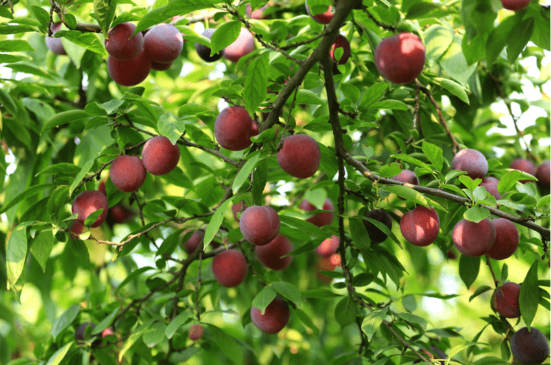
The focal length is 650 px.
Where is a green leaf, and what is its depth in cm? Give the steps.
Pixel: (529, 295)
Edge pixels: (528, 330), (534, 261)
Apparent span = sqrt((534 - 528)**2 + (330 - 261)**2) = 69 px
Real span ~ 6.7 cm
Depth = focal length * real span / apparent span = 650 * 6.7 / 69 = 63.1 cm
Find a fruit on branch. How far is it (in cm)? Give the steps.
Pixel: (400, 58)
Edge pixels: (380, 73), (421, 41)
Apparent span = sqrt((421 - 380)**2 + (73 - 41)**2) = 52 px
Real span ~ 4.1 cm
Depth = focal length * real span / apparent span = 650 * 4.1 / 52 = 51.2 cm
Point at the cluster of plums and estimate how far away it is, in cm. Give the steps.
Pixel: (128, 177)
Edge pixels: (77, 215), (177, 145)
Apparent span = sqrt((177 - 77)**2 + (215 - 145)**2) = 122 px
Real span ~ 12.0 cm
Depth = focal length * real span / apparent span = 650 * 12.0 / 122 = 63.9 cm
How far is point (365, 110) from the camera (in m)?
0.606
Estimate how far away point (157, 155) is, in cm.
62.5
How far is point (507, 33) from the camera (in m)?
0.494
